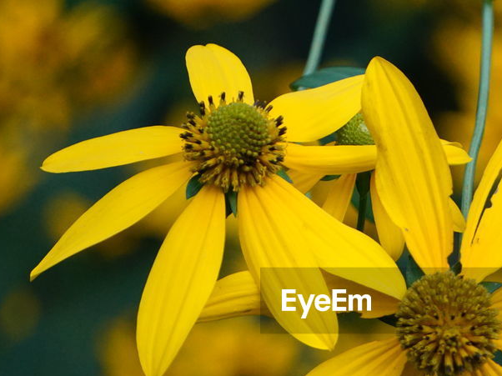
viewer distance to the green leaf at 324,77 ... 25.4 cm
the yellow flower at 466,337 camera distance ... 23.9 cm
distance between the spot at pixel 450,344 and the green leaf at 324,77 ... 5.3 cm
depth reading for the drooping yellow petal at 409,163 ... 23.4 cm
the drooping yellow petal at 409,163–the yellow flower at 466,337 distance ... 3.0 cm
